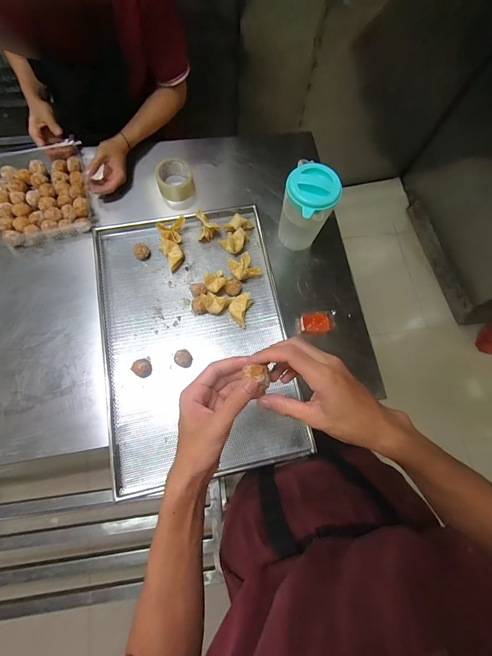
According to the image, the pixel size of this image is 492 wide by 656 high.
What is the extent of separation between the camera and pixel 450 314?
1921mm

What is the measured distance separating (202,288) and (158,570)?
526 mm

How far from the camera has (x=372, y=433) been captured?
0.32m

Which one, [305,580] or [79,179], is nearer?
[305,580]

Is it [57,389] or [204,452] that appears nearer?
[204,452]

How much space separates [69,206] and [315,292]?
66.7 cm

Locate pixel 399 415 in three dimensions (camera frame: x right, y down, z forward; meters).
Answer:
(0.174, 0.099, 0.334)

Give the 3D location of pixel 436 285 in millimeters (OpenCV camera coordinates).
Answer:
(1233, -273, 1907)

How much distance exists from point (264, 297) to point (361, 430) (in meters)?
0.47

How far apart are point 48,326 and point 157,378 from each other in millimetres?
291

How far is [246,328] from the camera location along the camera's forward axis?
0.70 metres

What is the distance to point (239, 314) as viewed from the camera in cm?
69.4

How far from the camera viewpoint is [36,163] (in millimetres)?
775

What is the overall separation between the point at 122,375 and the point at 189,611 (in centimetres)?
44.3

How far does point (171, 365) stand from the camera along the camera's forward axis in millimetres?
684

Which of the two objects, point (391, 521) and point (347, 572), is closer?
point (347, 572)

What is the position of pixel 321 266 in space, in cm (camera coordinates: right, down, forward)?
(19.9, -16.1, 77.5)

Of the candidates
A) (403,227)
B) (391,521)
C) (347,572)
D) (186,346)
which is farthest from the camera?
(403,227)

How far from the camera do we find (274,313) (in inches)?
28.21

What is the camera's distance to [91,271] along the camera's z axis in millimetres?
729

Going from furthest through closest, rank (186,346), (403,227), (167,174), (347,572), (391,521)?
(403,227) > (167,174) > (186,346) > (391,521) > (347,572)

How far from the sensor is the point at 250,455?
627mm

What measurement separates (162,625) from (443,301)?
2173 millimetres
